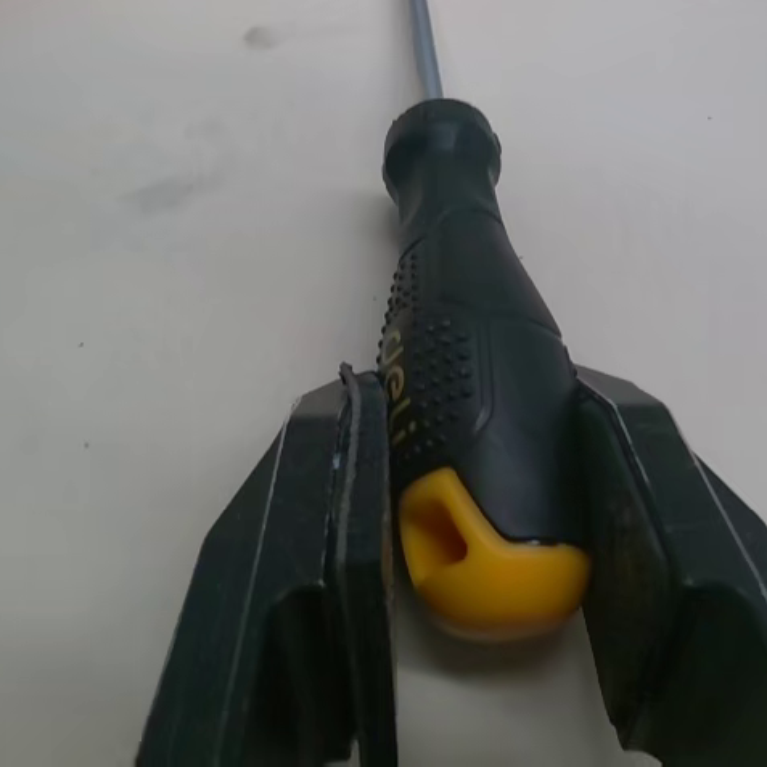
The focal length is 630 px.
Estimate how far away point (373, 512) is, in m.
0.063
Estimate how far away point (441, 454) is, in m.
0.076
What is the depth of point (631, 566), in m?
0.064
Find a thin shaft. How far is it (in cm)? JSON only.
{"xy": [425, 55], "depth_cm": 15.0}
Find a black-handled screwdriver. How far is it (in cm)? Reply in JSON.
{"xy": [475, 365], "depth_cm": 8.0}
